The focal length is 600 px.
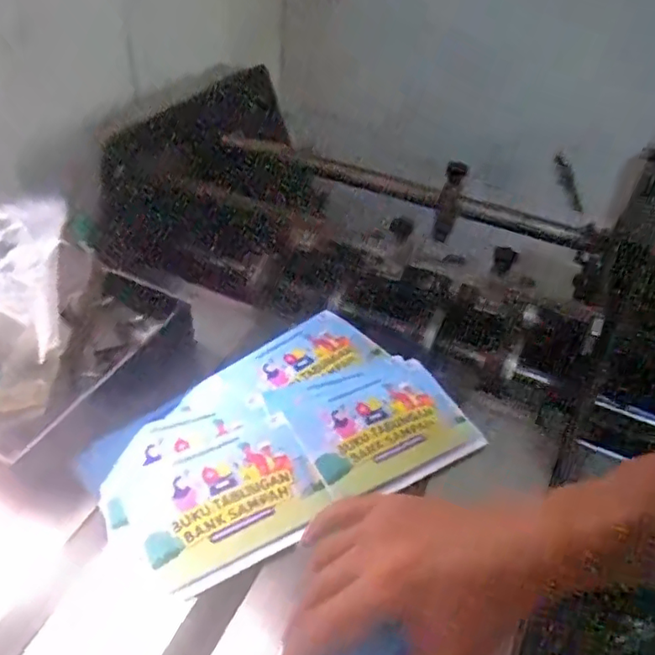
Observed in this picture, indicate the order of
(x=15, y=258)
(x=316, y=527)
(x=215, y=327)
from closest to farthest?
(x=316, y=527), (x=15, y=258), (x=215, y=327)

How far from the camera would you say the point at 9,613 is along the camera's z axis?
1.474 ft

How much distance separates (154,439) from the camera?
0.528 metres

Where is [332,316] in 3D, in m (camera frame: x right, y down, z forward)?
(0.006, -0.013, 0.667)

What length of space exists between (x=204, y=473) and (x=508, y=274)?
13.63 inches

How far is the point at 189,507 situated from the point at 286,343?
0.702 ft

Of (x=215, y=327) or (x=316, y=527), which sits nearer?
(x=316, y=527)

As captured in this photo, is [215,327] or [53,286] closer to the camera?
[53,286]

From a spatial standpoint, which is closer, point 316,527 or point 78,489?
point 316,527

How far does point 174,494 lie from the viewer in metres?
0.493

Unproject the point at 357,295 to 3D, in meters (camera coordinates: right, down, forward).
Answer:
(0.034, -0.037, 0.680)

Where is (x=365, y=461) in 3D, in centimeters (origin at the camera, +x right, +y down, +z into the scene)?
(3.4, 11.8, 52.7)

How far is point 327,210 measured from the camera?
644 millimetres

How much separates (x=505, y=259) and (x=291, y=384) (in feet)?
0.797

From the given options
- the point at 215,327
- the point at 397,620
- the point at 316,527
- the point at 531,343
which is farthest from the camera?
the point at 215,327

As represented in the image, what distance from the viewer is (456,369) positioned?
67.5cm

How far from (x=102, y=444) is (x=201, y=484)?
0.331 feet

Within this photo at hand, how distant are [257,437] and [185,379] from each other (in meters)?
0.116

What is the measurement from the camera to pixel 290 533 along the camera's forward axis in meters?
0.465

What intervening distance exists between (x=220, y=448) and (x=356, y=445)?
4.75 inches

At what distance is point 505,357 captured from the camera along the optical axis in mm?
645

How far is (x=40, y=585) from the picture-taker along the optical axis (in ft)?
1.503

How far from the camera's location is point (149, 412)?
1.870ft
